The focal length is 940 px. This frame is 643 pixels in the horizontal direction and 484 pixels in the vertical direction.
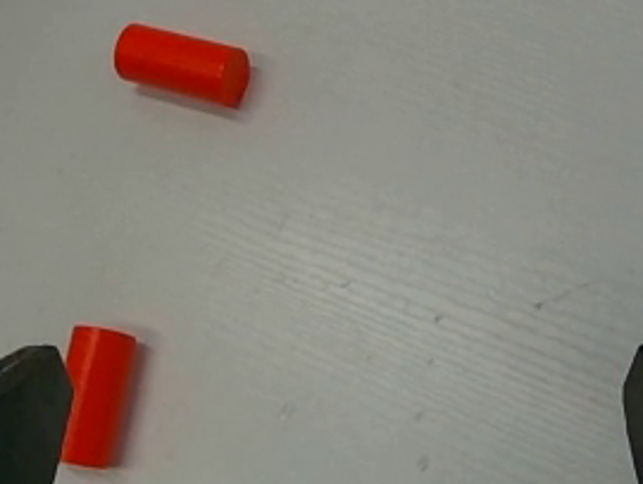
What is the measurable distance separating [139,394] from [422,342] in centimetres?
10.9

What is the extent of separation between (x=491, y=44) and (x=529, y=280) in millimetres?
94

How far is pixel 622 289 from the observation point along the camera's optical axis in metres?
0.320

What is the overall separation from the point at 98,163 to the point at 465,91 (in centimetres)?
15.2

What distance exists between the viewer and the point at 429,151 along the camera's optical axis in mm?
352

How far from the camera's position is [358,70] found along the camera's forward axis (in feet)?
1.210

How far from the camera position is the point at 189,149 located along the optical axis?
0.379 meters

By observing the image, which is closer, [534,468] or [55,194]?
[534,468]

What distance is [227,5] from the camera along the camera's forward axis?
0.393 metres

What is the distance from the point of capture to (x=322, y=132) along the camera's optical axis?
1.199ft

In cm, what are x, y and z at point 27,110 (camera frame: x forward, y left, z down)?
(40.5, 12.6, -5.6)

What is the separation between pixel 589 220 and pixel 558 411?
68 mm

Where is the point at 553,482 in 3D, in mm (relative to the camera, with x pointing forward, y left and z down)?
(309, -77, 79)

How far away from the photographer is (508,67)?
1.157 ft

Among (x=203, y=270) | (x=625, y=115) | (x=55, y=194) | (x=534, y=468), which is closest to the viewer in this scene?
(x=534, y=468)

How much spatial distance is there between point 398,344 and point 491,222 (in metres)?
0.055

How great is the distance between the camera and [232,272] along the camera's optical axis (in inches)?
14.15

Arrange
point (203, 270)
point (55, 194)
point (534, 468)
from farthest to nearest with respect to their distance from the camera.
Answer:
point (55, 194), point (203, 270), point (534, 468)

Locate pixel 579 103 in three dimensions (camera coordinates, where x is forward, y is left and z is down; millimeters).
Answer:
(342, -95, -51)

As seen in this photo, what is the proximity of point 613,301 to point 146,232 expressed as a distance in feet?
0.588

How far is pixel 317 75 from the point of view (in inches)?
14.69

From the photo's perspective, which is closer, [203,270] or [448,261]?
[448,261]
